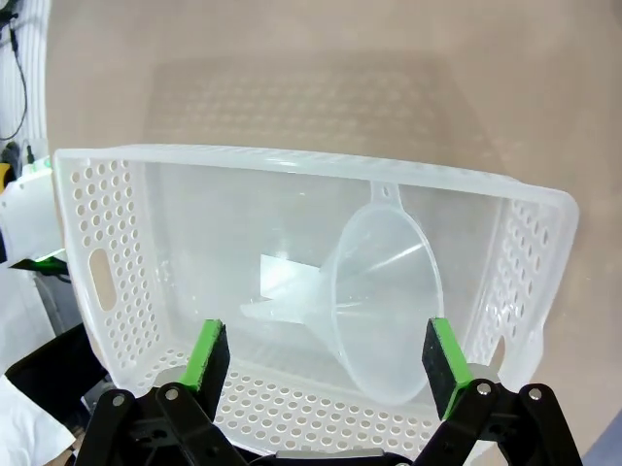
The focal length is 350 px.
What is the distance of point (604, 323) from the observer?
183 millimetres

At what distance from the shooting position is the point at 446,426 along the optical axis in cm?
7.6

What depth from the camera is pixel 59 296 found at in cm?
201.1

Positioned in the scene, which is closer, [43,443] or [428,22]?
[428,22]

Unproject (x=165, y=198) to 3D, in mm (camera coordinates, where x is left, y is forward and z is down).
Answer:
(117, 265, -31)

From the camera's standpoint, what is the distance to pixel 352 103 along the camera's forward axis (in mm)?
194

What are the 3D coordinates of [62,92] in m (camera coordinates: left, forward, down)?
(0.247, 0.265, -0.143)

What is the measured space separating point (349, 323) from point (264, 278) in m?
0.07

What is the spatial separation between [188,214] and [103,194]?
2.70 inches

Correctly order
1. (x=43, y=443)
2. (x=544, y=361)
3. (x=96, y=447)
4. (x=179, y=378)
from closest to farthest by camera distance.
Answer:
(x=96, y=447) < (x=179, y=378) < (x=544, y=361) < (x=43, y=443)

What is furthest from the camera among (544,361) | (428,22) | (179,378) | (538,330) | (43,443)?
(43,443)

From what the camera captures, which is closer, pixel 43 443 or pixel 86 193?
pixel 86 193

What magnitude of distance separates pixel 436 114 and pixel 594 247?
132 mm

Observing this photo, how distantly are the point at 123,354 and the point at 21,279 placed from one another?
252.3 cm

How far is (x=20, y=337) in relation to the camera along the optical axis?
6.286ft

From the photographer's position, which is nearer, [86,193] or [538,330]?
[538,330]

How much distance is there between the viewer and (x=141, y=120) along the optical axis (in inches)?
9.71

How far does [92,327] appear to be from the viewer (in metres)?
0.24

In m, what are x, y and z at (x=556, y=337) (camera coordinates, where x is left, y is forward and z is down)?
(-0.172, 0.200, 0.071)

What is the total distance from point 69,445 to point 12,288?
59.42 inches

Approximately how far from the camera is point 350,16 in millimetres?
174

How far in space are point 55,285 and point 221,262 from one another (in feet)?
8.03

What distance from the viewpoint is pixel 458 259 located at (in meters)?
0.21
